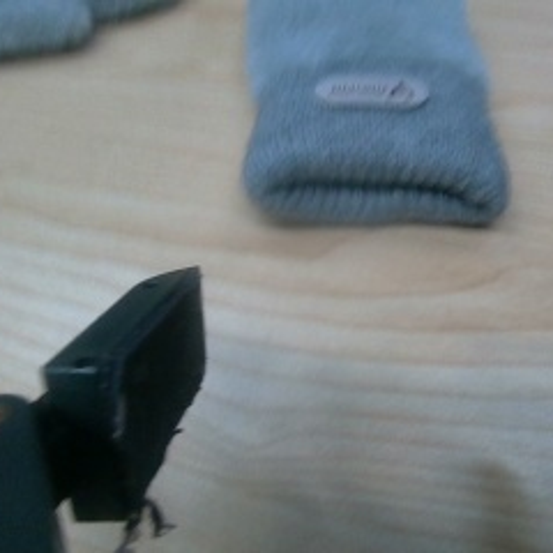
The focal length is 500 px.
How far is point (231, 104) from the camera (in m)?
0.220
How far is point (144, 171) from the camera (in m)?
0.190
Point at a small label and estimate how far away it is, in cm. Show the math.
Position in the image: (372, 93)
Endpoints: (314, 91), (427, 91)
Apparent size = 427 − 314 = 113 px
Real size ≈ 3.8 cm
Depth = focal length × real size / apparent size = 500 × 3.8 / 113 = 16.8 cm
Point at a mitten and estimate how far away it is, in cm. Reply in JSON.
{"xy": [374, 127], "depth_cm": 15.7}
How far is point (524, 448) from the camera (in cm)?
12.3
